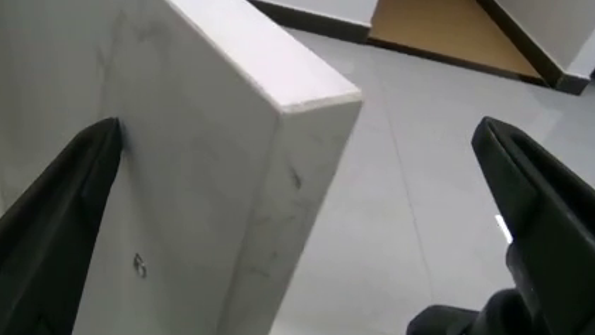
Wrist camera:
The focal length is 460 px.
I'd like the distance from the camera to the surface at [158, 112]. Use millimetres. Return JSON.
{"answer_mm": 107}

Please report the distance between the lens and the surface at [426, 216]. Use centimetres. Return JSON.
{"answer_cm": 122.3}

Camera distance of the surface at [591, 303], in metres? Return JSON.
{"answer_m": 0.084}

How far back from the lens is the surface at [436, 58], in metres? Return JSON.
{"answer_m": 1.995}

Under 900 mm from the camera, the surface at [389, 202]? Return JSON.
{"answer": false}

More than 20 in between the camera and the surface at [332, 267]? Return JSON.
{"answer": true}

